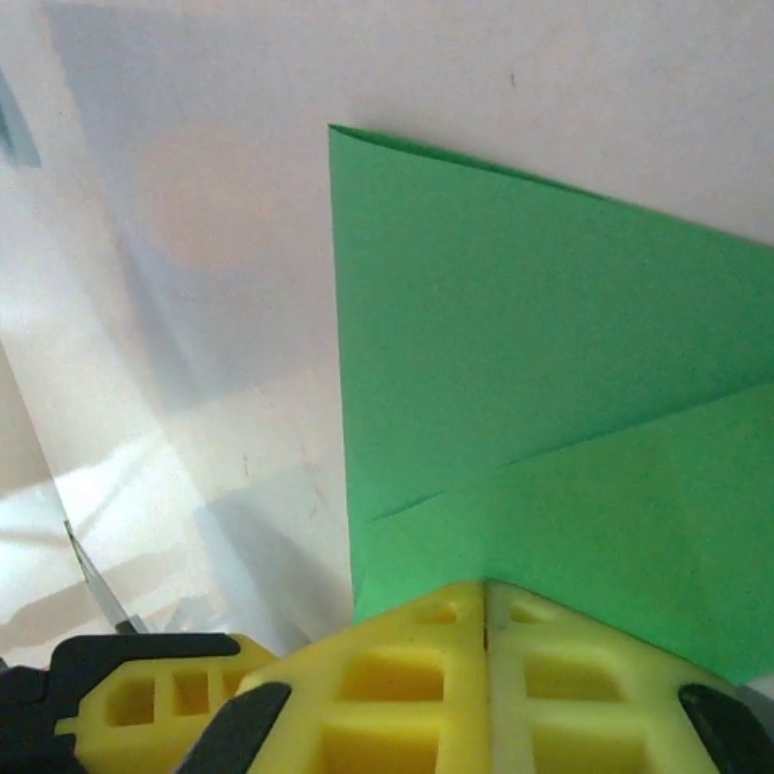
<question>Hey, is the paper seen at (747, 531) within 0.06 meters of your fingertips right now? Return JSON.</question>
<answer>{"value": true}</answer>
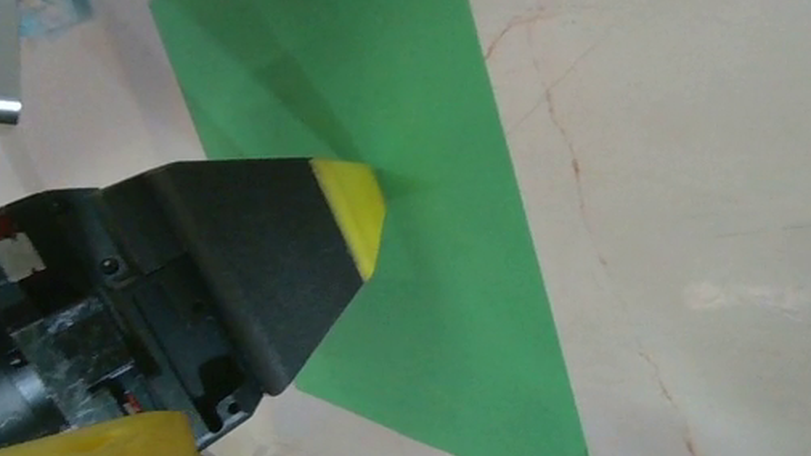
<question>Hey, is the paper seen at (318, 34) within 0.32 meters of your fingertips right now? Return JSON.</question>
<answer>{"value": true}</answer>
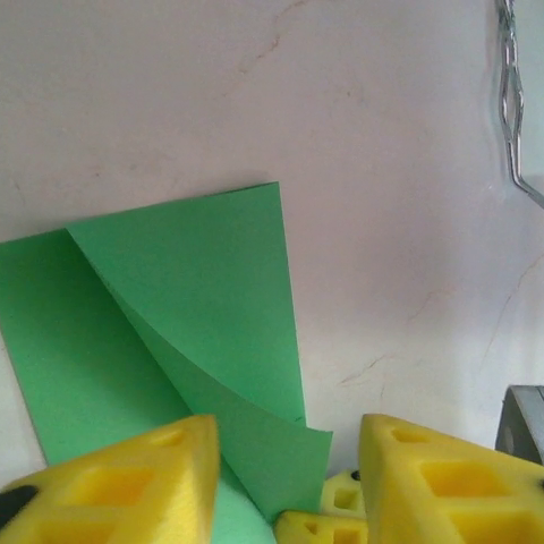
<question>Hey, is the paper seen at (193, 271) within 0.17 meters of your fingertips right now? Return JSON.</question>
<answer>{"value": true}</answer>
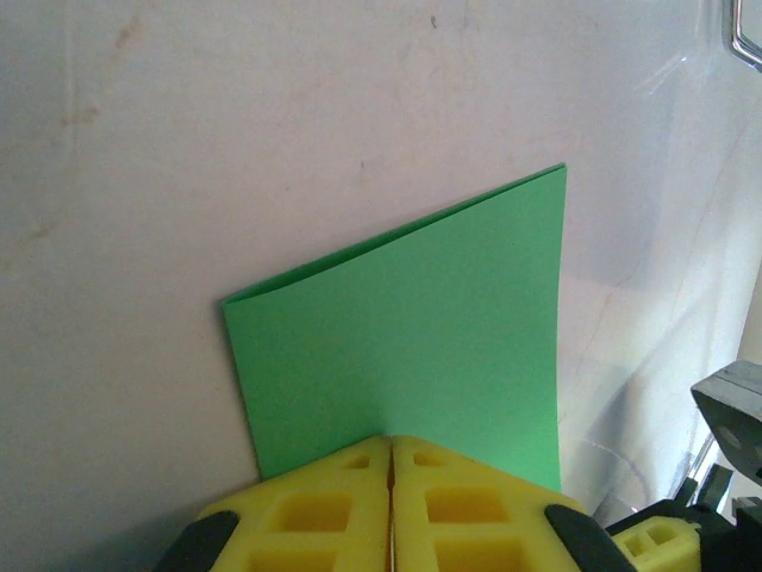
<question>Hey, is the paper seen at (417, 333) within 0.01 meters of your fingertips right now? Return JSON.</question>
<answer>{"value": false}</answer>
